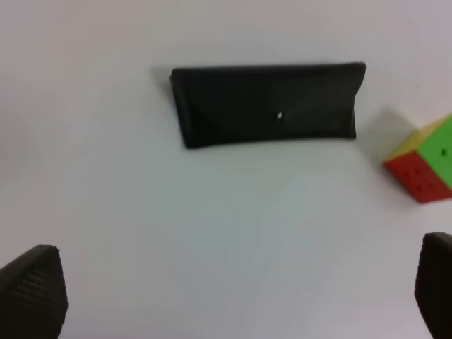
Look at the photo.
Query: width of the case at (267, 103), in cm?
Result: The case at (267, 103) is approximately 6.4 centimetres in width.
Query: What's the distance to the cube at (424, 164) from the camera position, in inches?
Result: The cube at (424, 164) has a depth from the camera of 14.0 inches.
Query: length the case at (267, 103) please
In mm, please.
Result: A ruler laid along the case at (267, 103) would read about 159 millimetres.
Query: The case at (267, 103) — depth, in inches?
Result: The depth of the case at (267, 103) is 14.6 inches.
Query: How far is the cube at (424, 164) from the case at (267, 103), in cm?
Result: Going straight from the cube at (424, 164) to the case at (267, 103) covers 13.8 centimetres.
